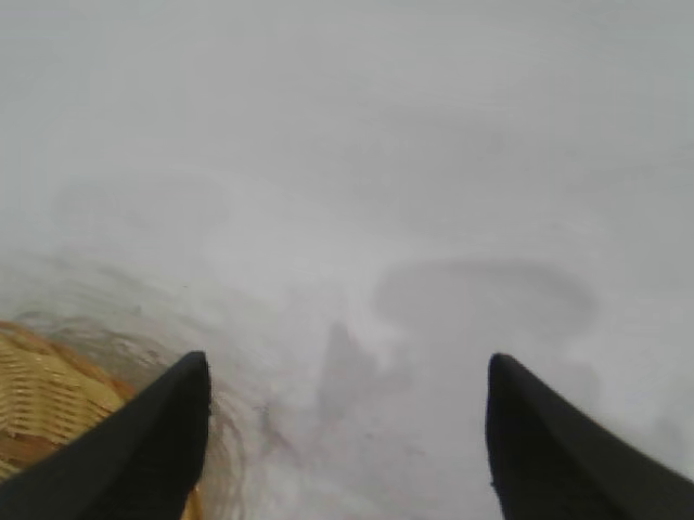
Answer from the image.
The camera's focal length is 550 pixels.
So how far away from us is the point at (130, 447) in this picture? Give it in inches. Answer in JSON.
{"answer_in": 3.2}
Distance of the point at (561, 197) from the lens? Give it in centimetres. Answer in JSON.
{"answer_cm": 22.9}
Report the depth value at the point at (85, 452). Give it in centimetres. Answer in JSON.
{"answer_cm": 8.1}
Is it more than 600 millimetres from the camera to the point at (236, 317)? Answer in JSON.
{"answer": false}
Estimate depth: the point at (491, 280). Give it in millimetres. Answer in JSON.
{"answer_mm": 228}
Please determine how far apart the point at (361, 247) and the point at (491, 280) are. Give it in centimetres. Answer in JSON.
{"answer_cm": 5.7}
